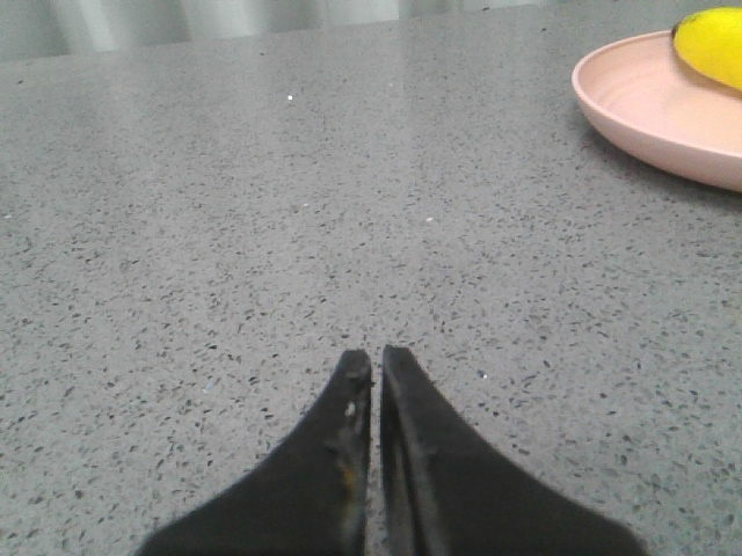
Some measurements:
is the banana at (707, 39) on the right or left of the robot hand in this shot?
right
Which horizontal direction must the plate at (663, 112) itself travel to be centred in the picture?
left
